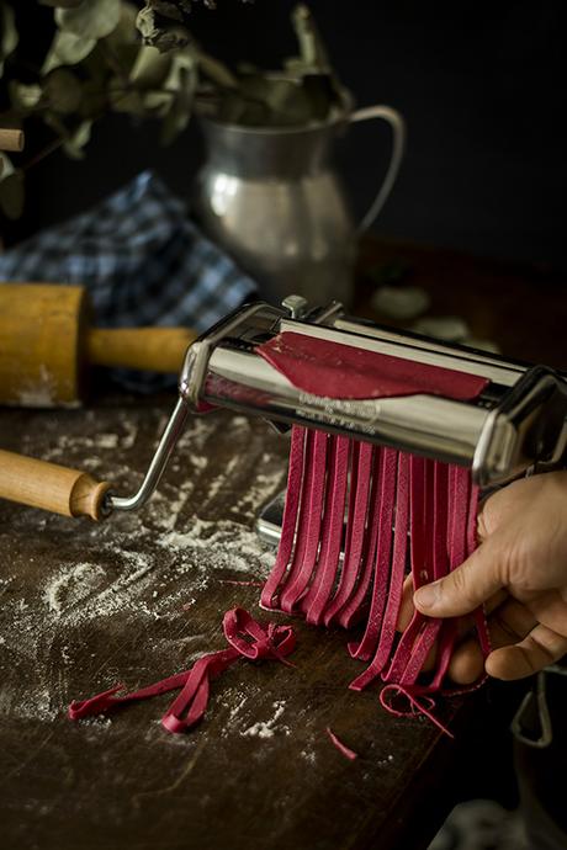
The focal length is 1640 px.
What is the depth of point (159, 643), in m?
1.105
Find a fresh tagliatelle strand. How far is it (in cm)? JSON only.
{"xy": [201, 673], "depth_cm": 107.2}
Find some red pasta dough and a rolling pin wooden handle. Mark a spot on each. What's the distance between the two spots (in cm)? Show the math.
Red pasta dough: pixel (372, 521), depth ~ 109.4 cm
Rolling pin wooden handle: pixel (139, 348), depth ~ 135.3 cm
Offset across the image ~ 21.9 cm
Depth offset = 135.3 - 109.4 = 25.9 cm
Total distance = sqrt(offset across the image**2 + depth offset**2) = sqrt(21.9**2 + 25.9**2) = 33.9 cm
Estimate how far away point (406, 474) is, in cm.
107.5
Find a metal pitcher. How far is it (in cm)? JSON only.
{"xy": [289, 202], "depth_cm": 141.5}
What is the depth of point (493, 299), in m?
1.536
